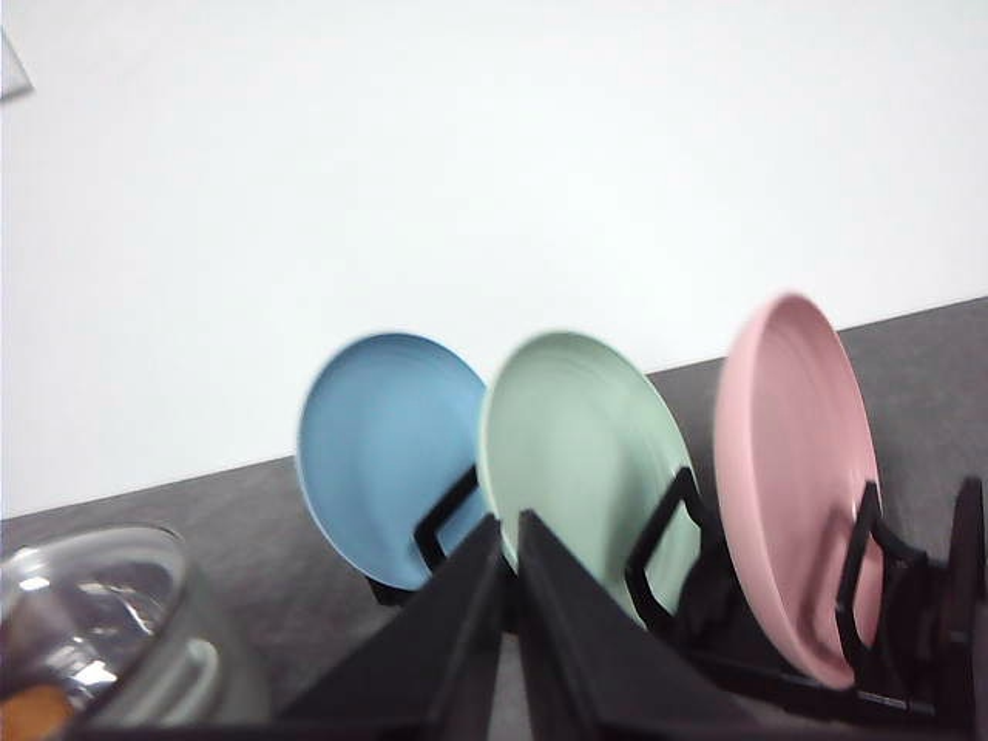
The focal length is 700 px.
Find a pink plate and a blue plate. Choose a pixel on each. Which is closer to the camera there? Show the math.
Pink plate: pixel (794, 454), depth ≈ 42.0 cm
Blue plate: pixel (392, 408), depth ≈ 56.9 cm
Depths: 42.0 < 56.9
Closer: pink plate
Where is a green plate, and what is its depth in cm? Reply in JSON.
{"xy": [581, 440], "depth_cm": 48.4}
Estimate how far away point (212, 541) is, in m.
0.73
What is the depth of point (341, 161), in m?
0.71
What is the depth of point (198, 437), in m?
0.89
